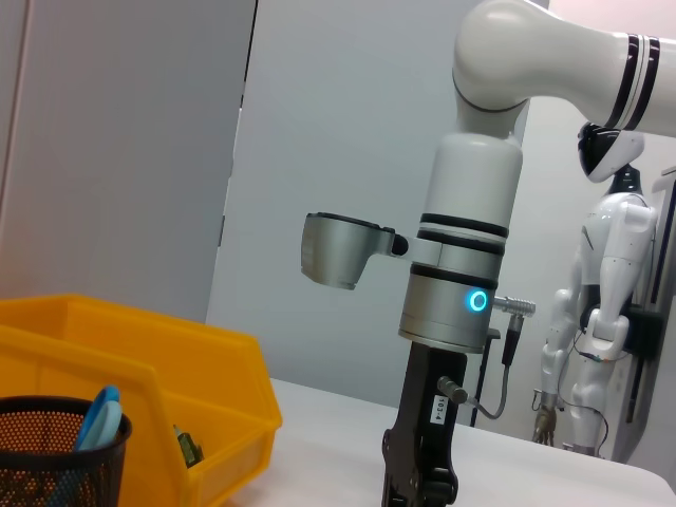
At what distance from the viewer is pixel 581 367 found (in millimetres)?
1801

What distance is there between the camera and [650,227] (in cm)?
179.1

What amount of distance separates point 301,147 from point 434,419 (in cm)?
53.5

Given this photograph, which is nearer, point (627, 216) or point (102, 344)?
point (102, 344)

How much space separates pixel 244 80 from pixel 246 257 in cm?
24.4

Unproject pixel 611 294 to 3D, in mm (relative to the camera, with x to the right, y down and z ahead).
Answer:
(774, 106, 1796)

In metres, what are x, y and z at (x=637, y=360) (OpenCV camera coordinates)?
(0.898, 0.308, 1.905)

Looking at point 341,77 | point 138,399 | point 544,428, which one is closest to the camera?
point 138,399

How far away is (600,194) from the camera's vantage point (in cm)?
253.9

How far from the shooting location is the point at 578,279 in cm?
216.2

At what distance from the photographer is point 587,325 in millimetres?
1833

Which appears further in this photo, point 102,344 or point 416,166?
point 416,166

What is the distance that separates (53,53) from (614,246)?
1.645 metres

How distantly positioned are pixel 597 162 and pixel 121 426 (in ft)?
6.414

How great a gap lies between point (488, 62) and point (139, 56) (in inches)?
15.07

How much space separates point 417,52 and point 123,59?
41.4 centimetres

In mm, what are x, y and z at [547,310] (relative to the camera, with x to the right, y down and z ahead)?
(865, 216, 2586)

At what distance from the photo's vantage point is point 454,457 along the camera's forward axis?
2.197 ft

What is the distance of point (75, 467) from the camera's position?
29.1cm

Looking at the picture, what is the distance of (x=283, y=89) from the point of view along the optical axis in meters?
0.887

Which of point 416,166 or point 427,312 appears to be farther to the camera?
point 416,166

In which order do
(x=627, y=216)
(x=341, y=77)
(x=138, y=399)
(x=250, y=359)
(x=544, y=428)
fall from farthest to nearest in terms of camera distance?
(x=544, y=428), (x=627, y=216), (x=341, y=77), (x=250, y=359), (x=138, y=399)

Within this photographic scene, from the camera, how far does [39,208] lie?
1.815 ft
